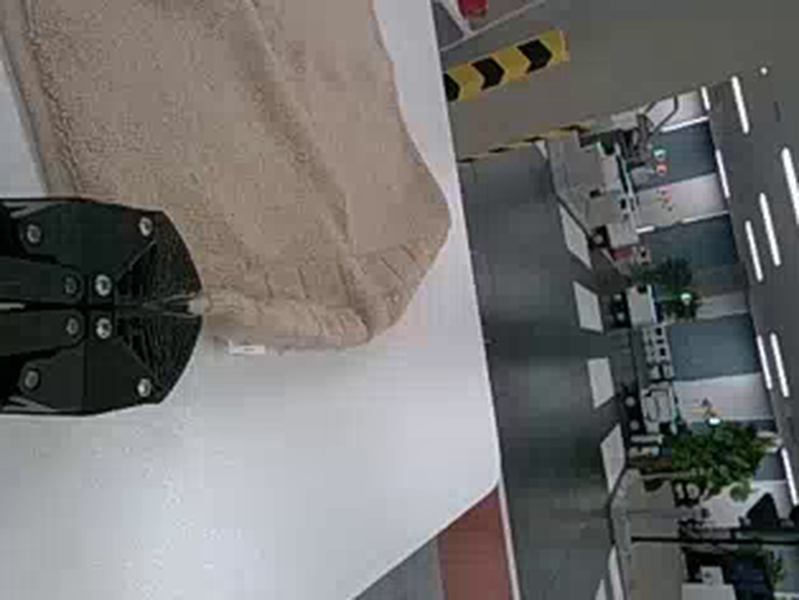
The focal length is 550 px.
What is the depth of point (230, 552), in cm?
25.8
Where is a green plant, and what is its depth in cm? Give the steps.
Position in the image: (718, 463)
Edges: (673, 461), (759, 461)
Size in the image = 759 - 673 = 86 px
Real size ≈ 126.9 cm
Distance from the camera = focal length × real size / size in the image = 550 × 126.9 / 86 = 811.6 cm
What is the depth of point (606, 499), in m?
5.768
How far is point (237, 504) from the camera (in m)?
0.267
